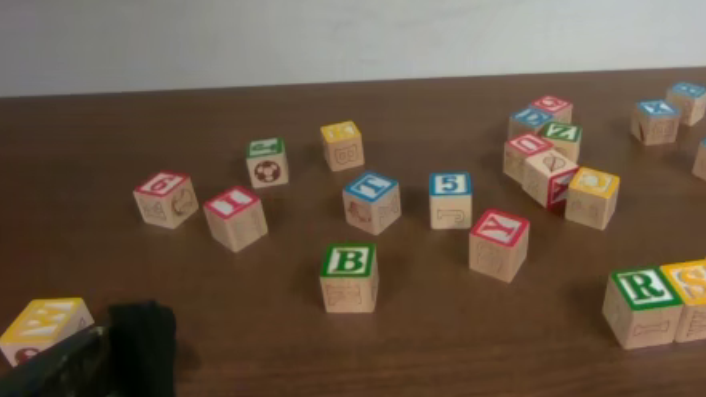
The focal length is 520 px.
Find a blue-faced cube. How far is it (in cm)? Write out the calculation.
Location: (370, 194)
Edges: (343, 203), (399, 203)
Apparent size = 399 − 343 = 56 px
Actual size ≈ 4.1 cm
Depth = focal length × actual size ÷ apparent size = 520 × 4.1 ÷ 56 = 38.1 cm
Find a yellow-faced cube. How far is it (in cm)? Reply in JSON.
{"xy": [53, 317], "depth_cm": 28.2}
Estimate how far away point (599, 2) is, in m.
0.589
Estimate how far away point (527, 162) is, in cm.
40.3
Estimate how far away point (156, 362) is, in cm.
9.1
